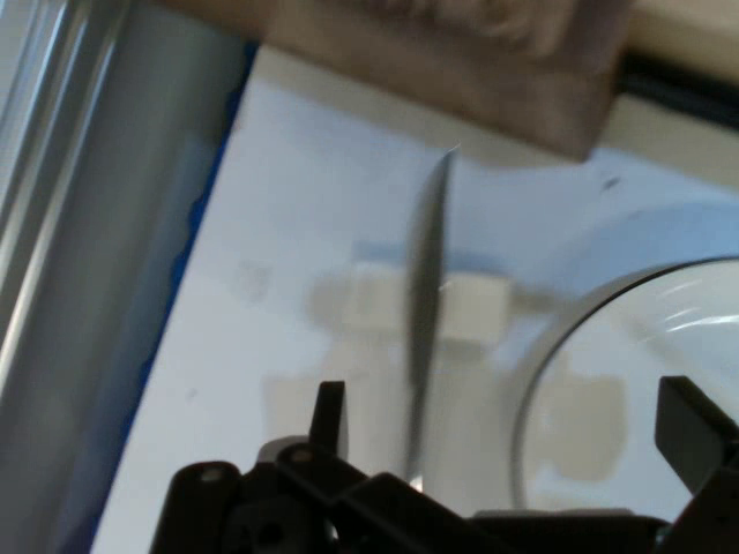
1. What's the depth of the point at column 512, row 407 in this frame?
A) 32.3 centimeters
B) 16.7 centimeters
A
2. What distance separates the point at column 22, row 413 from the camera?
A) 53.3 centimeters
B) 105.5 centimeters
A
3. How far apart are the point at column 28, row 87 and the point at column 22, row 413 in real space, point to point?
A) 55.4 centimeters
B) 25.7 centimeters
B
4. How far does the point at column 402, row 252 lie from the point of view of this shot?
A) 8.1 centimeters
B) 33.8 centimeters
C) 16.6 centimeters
B
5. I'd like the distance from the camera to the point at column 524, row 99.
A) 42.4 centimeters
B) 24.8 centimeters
B
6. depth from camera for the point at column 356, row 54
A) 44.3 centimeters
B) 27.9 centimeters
B
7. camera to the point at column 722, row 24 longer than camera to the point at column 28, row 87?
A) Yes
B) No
B
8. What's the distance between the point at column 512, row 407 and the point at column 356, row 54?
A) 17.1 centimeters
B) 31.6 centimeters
A
